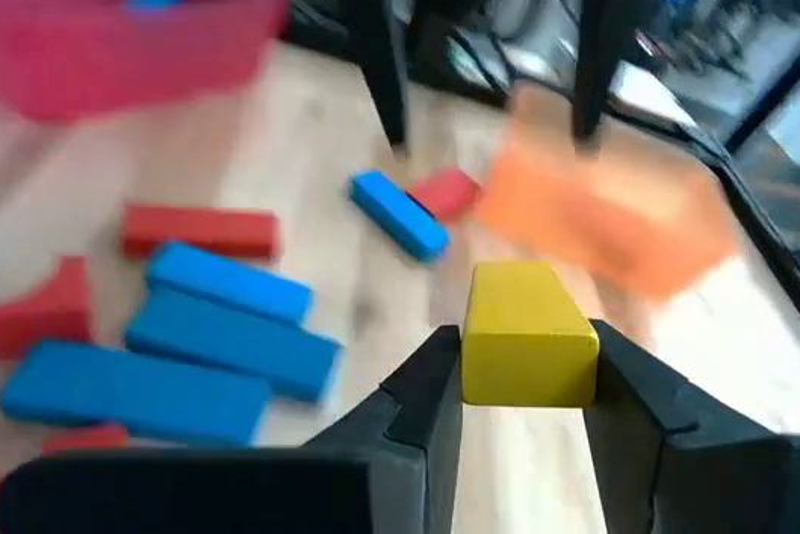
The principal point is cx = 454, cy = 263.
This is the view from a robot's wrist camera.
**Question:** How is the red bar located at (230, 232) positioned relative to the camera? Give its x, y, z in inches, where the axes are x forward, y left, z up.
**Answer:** [10.3, 4.9, 0.7]

